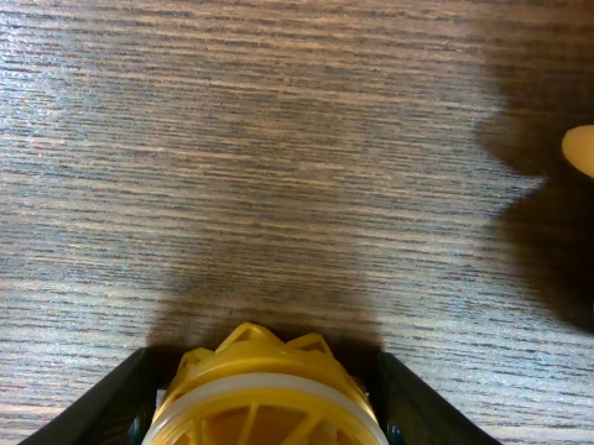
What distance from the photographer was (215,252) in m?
0.089

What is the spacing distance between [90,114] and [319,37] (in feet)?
0.160

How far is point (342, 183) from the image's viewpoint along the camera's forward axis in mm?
86

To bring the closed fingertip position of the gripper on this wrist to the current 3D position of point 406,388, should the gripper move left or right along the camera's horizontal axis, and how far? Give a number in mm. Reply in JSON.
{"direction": "right", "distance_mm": 26}

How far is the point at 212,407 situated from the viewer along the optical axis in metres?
0.071

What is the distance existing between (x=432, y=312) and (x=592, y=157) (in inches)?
1.76

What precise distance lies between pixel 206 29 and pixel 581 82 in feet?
0.248

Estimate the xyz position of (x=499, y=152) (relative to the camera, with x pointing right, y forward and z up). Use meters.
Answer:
(0.042, 0.086, 0.015)

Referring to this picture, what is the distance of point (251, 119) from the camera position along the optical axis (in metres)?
0.082

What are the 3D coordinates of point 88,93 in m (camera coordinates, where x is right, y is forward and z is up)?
(-0.042, 0.078, 0.026)

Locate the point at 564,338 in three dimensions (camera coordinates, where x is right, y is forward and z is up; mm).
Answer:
(64, 99, -28)

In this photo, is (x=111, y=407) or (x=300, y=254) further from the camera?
(x=300, y=254)

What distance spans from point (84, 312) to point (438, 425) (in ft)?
0.254

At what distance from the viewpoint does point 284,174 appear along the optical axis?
0.085m

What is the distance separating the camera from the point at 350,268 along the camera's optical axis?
0.091 meters

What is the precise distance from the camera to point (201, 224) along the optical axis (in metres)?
0.087

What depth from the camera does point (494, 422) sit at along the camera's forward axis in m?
0.105

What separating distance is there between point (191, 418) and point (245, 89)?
63 mm

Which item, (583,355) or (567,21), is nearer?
(567,21)

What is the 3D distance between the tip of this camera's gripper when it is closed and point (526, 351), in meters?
0.061

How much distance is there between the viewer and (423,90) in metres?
0.082

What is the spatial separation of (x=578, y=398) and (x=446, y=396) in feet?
0.109

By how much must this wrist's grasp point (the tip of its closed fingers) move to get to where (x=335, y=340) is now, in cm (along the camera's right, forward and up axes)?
(1.5, 0.1, 0.6)
